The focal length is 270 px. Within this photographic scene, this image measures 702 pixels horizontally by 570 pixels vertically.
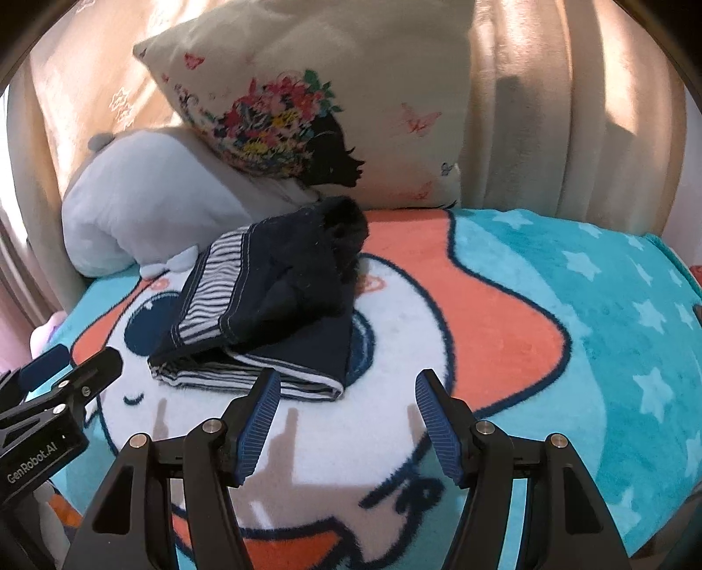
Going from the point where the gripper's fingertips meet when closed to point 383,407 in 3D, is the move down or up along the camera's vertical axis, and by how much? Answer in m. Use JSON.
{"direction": "down", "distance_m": 0.025}

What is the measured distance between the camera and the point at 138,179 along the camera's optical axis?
0.721 ft

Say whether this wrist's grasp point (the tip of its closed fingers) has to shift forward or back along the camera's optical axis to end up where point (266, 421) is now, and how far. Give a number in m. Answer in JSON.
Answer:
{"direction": "back", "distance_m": 0.033}

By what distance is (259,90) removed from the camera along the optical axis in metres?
0.179

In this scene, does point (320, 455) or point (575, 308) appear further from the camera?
point (575, 308)

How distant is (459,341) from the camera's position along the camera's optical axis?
17.6 centimetres

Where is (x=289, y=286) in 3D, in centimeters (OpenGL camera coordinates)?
(-3.5, 0.9, -16.2)

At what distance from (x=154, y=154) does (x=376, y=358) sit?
324 mm

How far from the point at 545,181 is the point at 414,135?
226 millimetres

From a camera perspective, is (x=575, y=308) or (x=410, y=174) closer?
(x=575, y=308)

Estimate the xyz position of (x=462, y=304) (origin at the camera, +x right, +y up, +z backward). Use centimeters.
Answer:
(9.1, -0.2, -19.9)

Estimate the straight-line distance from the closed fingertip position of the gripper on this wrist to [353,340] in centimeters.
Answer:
5.7

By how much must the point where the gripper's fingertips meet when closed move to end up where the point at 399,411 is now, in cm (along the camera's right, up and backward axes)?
(2.9, -2.7, -1.6)

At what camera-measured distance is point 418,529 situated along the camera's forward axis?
94mm

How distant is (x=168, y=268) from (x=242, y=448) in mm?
307

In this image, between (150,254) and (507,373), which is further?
(150,254)

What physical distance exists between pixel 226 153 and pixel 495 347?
331 mm

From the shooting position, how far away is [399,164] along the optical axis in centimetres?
24.9

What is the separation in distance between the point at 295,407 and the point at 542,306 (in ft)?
0.691

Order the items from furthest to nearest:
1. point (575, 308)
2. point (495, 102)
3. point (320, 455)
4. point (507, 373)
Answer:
point (495, 102), point (575, 308), point (507, 373), point (320, 455)

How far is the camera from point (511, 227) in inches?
10.47

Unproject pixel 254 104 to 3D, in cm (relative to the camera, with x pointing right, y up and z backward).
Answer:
(-8.7, 18.5, -19.1)

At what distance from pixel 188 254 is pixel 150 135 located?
0.563 ft

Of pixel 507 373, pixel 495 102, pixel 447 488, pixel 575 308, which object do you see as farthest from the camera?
pixel 495 102

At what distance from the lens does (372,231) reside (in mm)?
278

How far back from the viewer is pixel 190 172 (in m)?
0.244

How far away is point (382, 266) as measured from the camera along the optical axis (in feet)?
0.780
